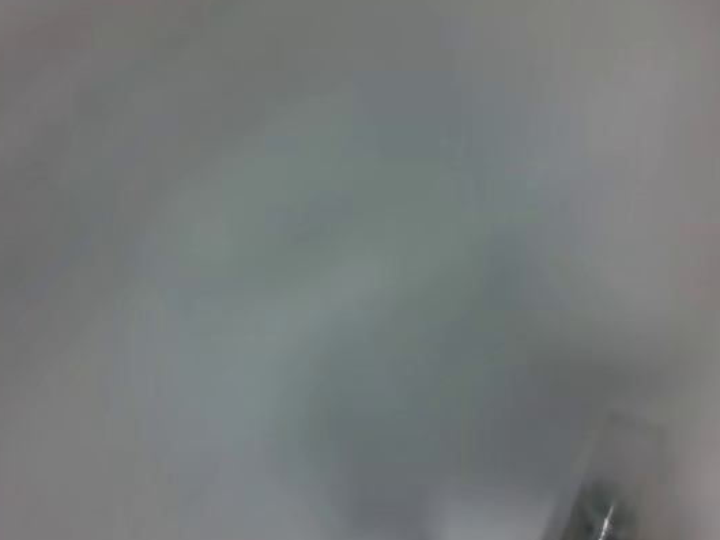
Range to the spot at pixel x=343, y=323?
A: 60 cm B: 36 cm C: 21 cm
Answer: C: 21 cm
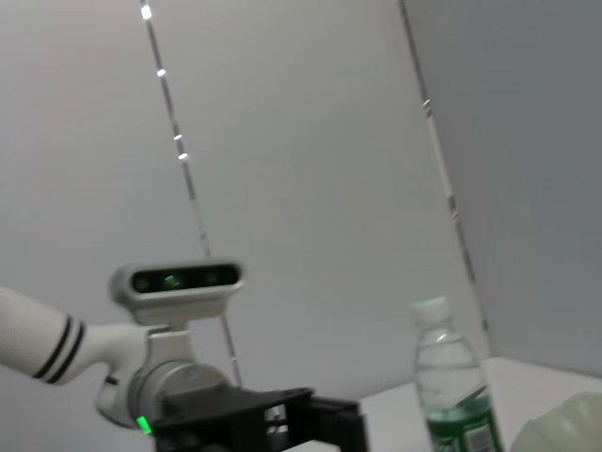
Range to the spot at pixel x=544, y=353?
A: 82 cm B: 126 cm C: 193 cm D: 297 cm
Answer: A: 82 cm
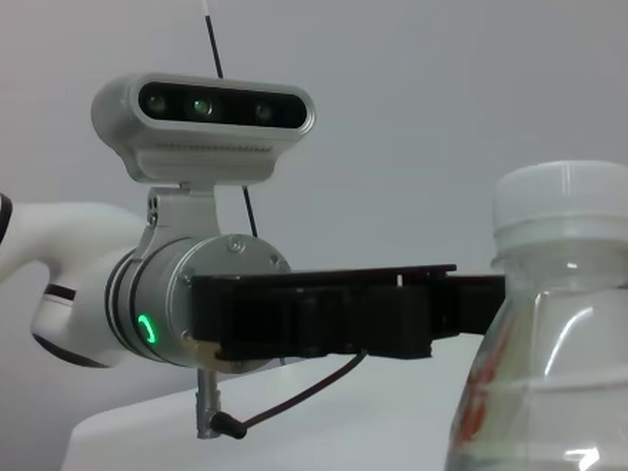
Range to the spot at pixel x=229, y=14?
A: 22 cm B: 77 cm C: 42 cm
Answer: B: 77 cm
